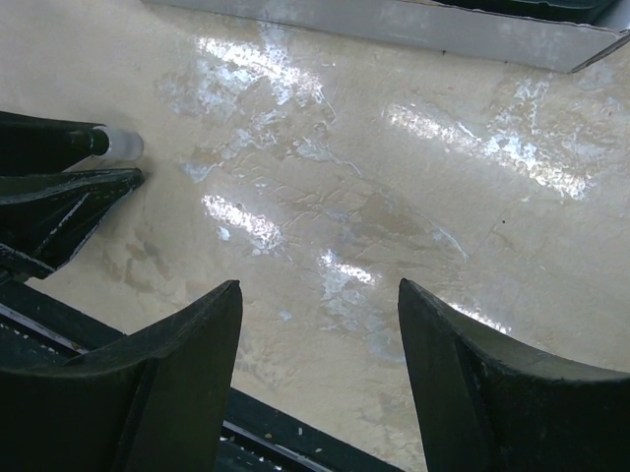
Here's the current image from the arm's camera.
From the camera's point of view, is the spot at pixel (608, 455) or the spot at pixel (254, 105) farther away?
spot at pixel (254, 105)
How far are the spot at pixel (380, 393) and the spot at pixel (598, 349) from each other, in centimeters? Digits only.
13.7
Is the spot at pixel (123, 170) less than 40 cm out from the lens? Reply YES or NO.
YES
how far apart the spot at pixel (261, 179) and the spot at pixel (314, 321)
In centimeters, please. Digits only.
10.2
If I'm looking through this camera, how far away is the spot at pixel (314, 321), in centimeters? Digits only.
26.6
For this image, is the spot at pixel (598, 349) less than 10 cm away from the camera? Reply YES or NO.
NO
